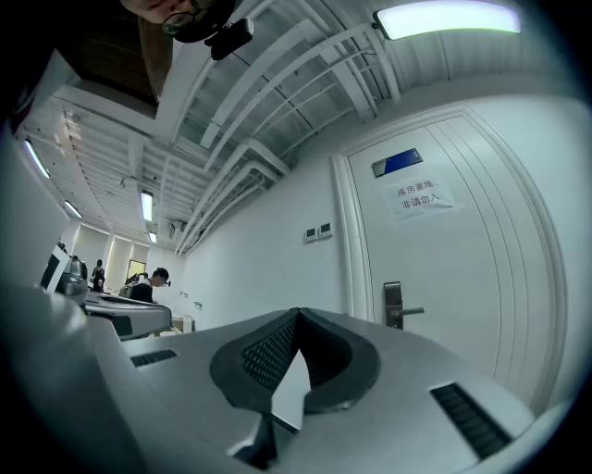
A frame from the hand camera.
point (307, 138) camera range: 1434 mm
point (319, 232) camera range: 923 mm
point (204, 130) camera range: 1179 mm
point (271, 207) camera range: 1449 mm
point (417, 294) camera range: 476 mm
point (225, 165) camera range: 1295 mm
